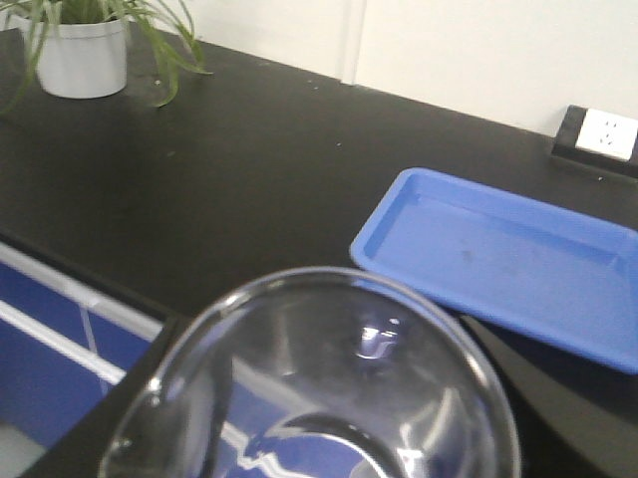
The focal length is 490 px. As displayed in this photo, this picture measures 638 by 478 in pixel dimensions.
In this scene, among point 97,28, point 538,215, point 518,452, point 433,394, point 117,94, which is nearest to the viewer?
point 518,452

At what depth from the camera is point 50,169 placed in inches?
28.58

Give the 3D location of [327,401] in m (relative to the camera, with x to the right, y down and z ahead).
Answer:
(0.002, 0.041, 0.114)

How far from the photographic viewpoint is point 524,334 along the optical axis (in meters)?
0.49

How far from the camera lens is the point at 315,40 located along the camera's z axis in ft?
3.54

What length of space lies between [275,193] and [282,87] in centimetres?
39.6

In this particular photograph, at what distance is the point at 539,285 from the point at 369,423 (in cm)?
53.3

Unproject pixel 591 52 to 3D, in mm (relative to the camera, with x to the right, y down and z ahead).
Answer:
(469, -298, 863)

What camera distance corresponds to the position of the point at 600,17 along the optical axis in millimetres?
831

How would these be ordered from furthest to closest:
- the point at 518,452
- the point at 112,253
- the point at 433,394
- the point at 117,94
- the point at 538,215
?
the point at 117,94, the point at 538,215, the point at 112,253, the point at 433,394, the point at 518,452

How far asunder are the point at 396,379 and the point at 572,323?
1.664 ft

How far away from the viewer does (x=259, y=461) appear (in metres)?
0.11

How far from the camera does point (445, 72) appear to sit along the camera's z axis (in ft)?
3.26

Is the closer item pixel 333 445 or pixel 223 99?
pixel 333 445

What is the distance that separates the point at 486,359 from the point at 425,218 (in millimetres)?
588

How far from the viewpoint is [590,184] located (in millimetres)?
815

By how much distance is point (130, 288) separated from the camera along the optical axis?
531mm

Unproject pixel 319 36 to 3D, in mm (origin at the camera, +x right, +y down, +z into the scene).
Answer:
(-1, -406, 1072)

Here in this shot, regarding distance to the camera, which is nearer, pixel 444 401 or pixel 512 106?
pixel 444 401

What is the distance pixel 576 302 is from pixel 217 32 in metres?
0.98

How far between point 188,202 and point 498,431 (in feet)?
2.07

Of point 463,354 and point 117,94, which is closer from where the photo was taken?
point 463,354

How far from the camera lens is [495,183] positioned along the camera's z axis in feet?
2.58
